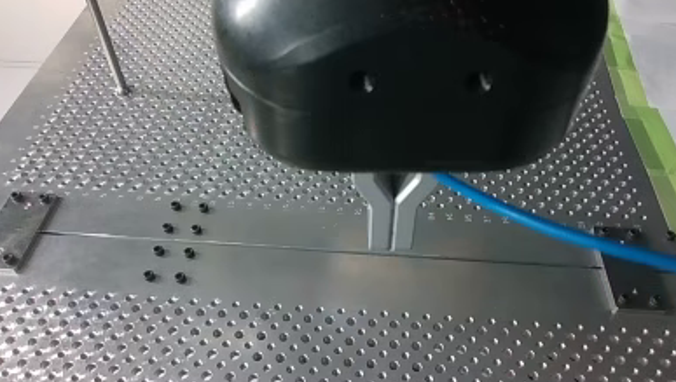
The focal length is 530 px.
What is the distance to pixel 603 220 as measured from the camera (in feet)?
1.865

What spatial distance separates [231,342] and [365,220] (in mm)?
189

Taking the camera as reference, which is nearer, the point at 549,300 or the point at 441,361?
the point at 441,361

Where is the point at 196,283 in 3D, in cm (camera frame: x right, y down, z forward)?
(-13.7, 9.0, 51.5)

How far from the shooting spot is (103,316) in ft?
1.618

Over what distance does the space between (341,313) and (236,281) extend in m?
0.107

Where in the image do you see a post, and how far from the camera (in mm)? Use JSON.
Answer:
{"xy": [105, 40], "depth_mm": 662}

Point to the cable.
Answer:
(542, 224)

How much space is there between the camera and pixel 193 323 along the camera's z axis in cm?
48.5

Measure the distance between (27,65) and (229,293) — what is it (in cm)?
176.9

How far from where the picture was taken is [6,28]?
5.861 feet

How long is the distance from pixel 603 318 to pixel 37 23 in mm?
1876

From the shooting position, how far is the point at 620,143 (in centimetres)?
65.0

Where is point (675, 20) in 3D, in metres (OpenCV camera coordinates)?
(0.550, -0.279, 0.865)

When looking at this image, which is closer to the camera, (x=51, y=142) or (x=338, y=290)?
(x=338, y=290)

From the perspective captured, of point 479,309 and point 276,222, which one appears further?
point 276,222

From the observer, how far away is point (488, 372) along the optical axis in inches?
17.95

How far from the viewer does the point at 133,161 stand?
24.73 inches

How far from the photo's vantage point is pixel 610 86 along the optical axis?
729mm

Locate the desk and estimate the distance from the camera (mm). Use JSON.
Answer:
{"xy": [240, 353], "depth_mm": 466}
